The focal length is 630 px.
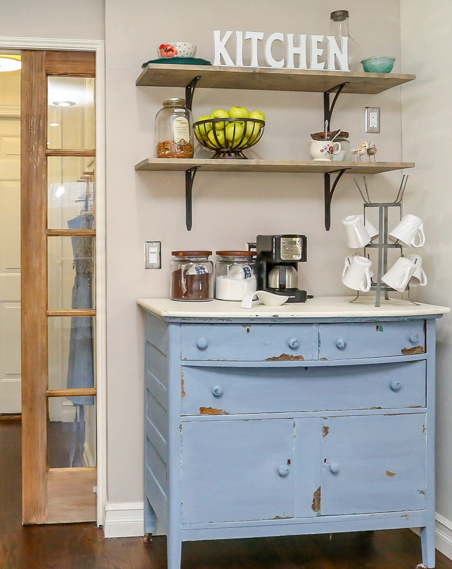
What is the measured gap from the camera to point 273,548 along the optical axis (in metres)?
2.48

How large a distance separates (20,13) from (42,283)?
3.69ft

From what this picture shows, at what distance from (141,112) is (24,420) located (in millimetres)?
1404

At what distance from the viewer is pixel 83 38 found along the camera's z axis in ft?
8.69

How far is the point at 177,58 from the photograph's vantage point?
2.40 m

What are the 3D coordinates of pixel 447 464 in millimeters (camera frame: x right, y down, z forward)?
(865, 704, 2449)

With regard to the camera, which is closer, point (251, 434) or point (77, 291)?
point (251, 434)

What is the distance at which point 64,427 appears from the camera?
2758mm

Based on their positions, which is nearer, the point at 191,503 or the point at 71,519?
the point at 191,503

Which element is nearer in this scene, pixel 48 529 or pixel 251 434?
pixel 251 434

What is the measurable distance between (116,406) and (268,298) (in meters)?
0.86

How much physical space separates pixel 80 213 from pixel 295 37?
1191mm

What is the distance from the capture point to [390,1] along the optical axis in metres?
2.76

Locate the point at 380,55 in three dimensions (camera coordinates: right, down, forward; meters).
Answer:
(0.68, -1.01, 2.75)

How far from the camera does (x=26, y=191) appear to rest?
2700mm

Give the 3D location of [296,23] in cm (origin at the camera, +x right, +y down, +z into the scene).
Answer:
(30, -112, 270)

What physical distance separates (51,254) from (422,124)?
168cm

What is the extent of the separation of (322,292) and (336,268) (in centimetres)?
12

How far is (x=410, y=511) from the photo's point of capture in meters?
2.22

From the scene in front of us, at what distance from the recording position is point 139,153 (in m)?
2.61

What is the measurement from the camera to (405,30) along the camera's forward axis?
2737 mm
